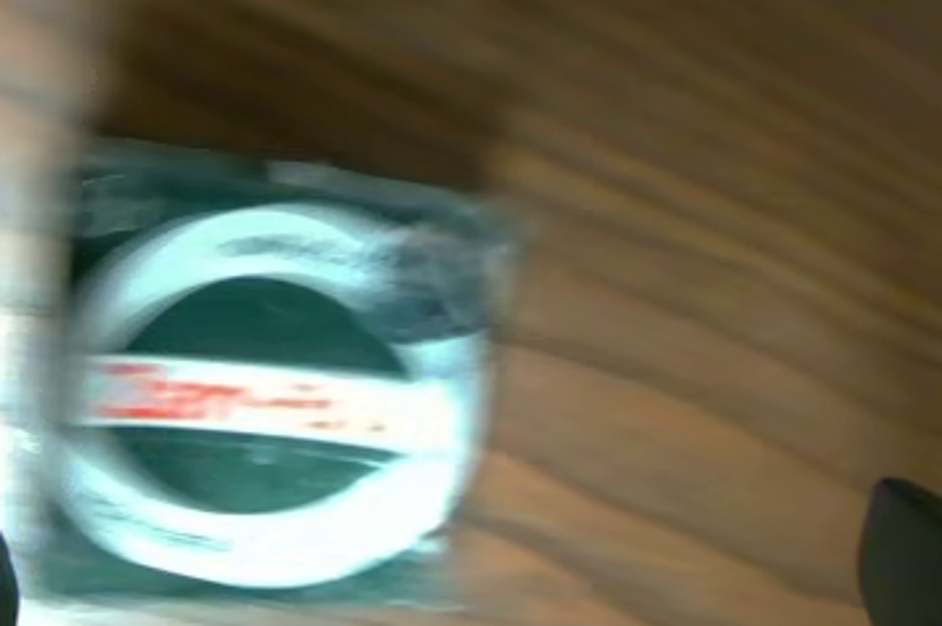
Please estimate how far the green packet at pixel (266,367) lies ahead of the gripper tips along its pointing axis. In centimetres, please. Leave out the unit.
2.7
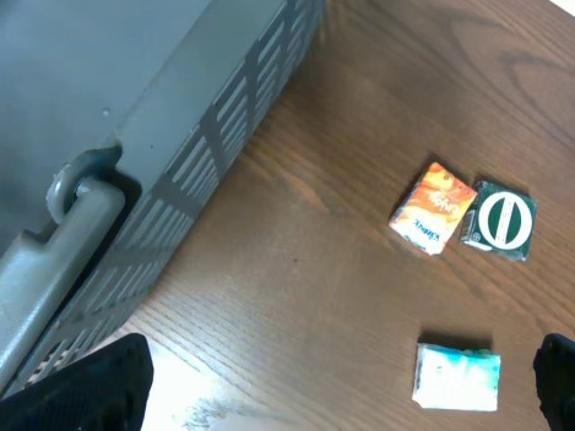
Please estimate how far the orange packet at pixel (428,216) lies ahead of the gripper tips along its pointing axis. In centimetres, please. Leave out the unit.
26.2
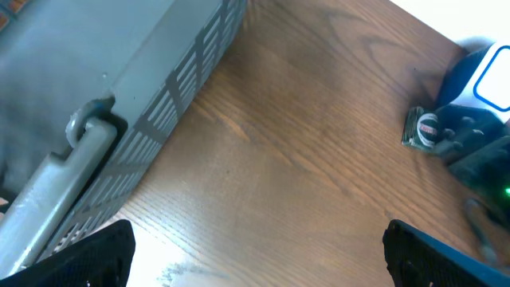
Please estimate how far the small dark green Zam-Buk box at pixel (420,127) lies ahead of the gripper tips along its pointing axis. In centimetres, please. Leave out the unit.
31.0
